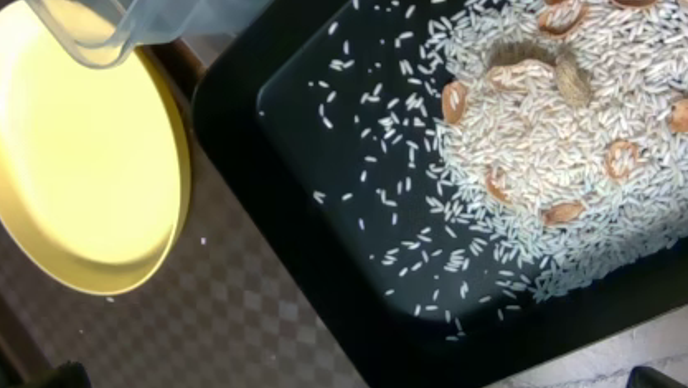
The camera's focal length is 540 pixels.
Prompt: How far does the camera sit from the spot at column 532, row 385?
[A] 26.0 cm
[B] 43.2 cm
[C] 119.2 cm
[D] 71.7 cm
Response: A

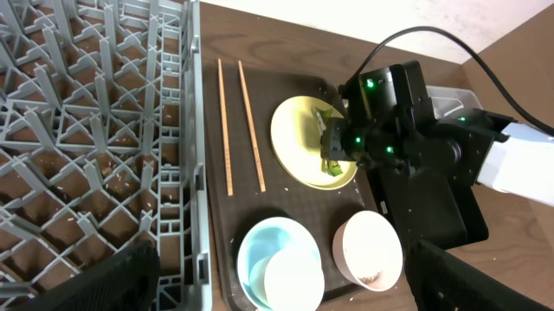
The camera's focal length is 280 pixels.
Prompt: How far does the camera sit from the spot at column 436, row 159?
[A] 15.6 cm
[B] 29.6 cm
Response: B

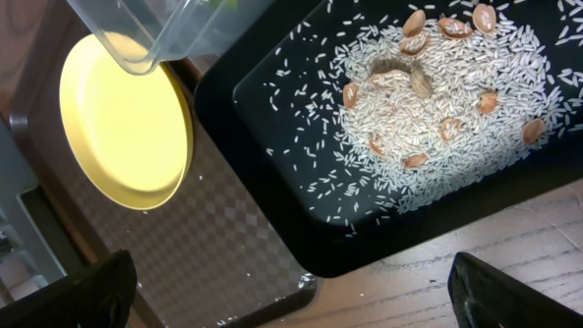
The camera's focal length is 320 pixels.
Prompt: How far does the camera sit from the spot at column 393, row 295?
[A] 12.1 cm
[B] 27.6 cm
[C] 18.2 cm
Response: B

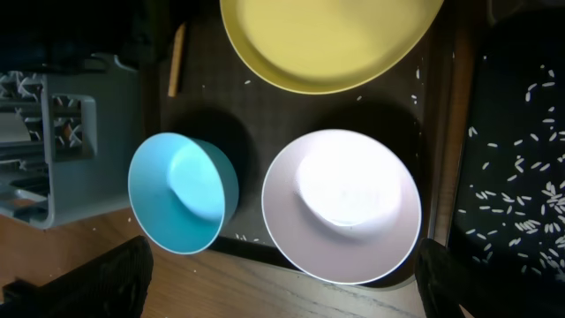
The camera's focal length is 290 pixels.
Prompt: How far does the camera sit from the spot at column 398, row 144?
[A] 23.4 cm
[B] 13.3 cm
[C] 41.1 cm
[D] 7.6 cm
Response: A

